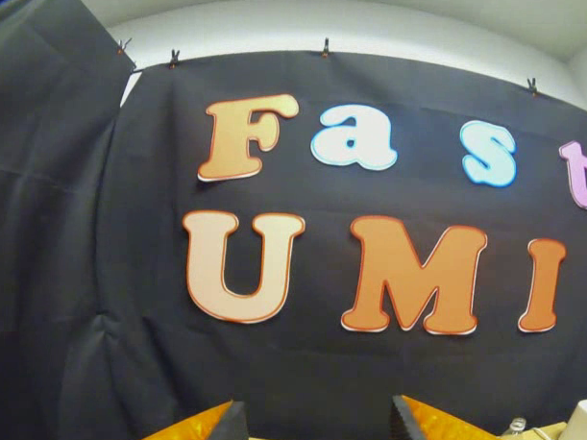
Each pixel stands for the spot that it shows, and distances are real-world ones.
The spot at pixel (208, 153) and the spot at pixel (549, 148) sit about one hundred six centimetres from each other.
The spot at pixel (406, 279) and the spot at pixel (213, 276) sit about forty-seven centimetres from each other.
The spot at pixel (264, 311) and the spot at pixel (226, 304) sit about ten centimetres from each other.
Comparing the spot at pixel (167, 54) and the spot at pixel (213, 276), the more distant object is the spot at pixel (167, 54).
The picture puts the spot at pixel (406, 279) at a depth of sixty-seven centimetres.
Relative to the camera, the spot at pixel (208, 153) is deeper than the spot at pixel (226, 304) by eleven centimetres.
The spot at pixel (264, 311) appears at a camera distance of seventy-one centimetres.
